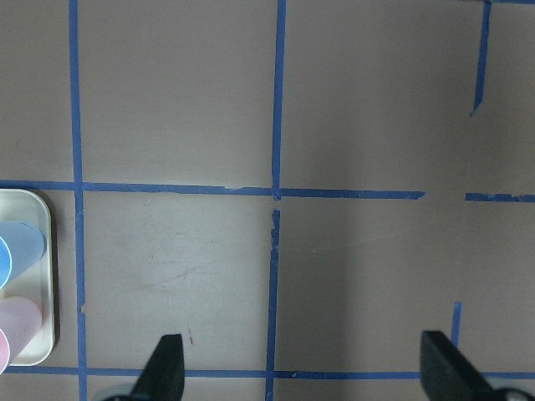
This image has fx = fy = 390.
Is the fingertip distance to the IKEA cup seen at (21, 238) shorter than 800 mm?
yes
